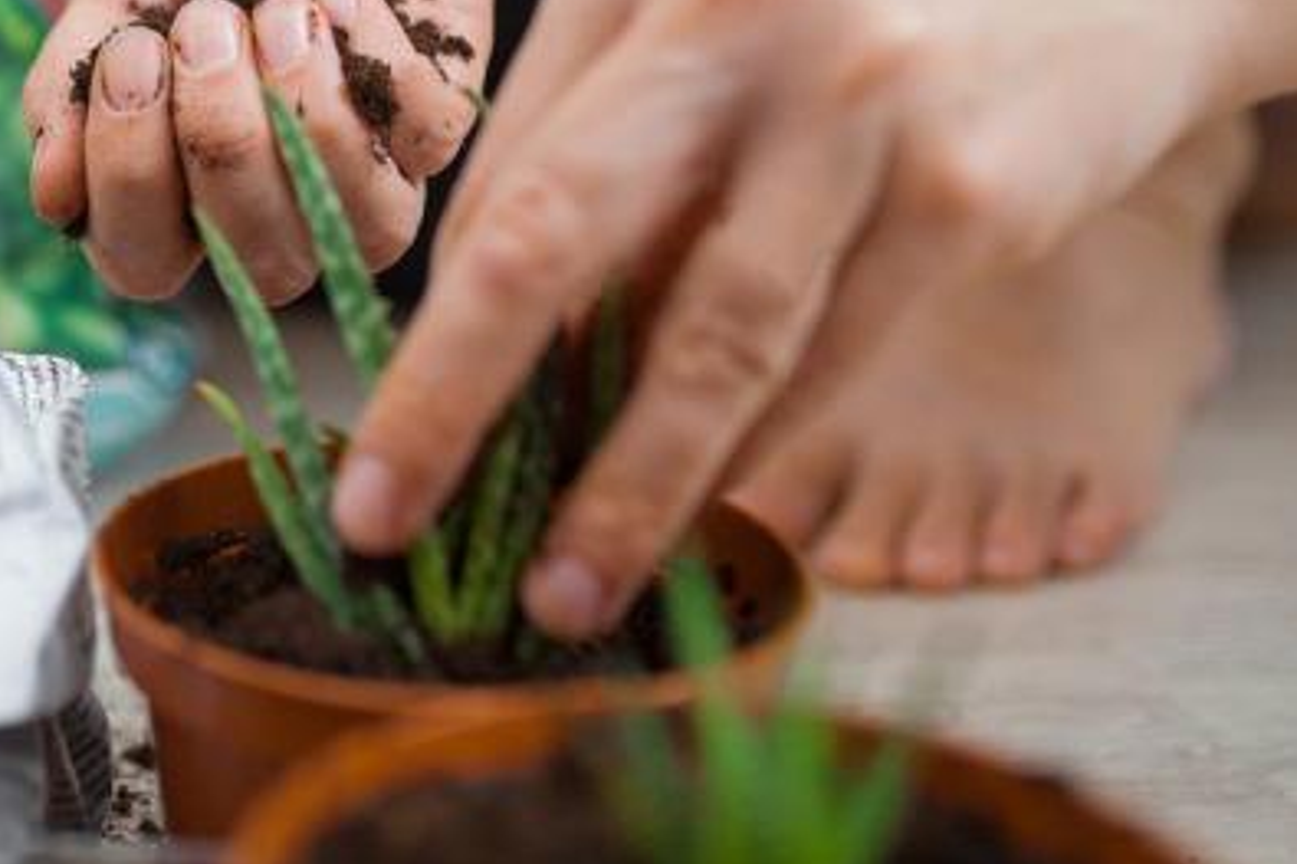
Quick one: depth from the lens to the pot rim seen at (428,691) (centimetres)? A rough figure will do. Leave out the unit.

59

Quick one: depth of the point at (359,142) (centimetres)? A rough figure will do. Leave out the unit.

79

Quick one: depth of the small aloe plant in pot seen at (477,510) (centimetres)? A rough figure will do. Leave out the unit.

63

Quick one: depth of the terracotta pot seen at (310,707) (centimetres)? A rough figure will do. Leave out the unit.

59

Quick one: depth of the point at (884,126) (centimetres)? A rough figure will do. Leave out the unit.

60

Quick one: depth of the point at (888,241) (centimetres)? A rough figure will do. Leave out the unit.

61

